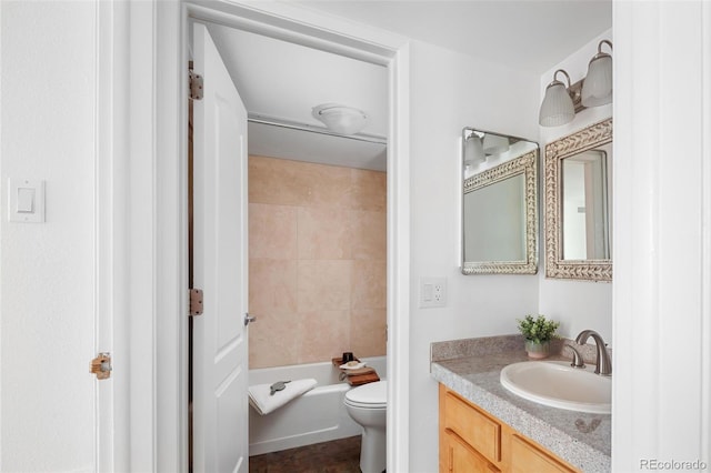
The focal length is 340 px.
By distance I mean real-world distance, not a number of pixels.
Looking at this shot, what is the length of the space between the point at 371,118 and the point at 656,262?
1.93 metres

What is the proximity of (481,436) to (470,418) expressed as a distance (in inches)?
2.5

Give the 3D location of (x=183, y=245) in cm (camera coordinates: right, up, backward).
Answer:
(-52, -3, -105)

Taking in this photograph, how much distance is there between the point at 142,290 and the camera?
941 mm

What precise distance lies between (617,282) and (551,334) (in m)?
1.07

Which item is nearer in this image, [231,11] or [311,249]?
[231,11]

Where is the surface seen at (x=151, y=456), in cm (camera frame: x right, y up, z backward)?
(-56, -61, -95)

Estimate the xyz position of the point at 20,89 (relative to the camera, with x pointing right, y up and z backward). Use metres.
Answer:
(-0.85, 0.37, -0.88)

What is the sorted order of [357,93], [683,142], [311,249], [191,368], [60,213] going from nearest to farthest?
1. [683,142]
2. [60,213]
3. [191,368]
4. [357,93]
5. [311,249]

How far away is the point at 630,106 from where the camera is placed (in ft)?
1.48

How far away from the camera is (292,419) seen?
2408 millimetres

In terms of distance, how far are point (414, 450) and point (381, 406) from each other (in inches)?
27.8

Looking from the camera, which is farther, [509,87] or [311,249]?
[311,249]

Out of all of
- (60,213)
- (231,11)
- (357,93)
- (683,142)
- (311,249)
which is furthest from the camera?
(311,249)

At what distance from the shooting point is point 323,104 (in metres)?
1.96

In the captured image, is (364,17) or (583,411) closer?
(583,411)

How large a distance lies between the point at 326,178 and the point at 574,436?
8.49 ft

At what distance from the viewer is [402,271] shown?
4.21 feet

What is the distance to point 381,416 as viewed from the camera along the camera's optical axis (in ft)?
6.54

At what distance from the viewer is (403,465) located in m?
1.29

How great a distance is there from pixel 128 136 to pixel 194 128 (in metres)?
0.30

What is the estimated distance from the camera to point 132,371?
0.93 metres

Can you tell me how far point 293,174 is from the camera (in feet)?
9.70
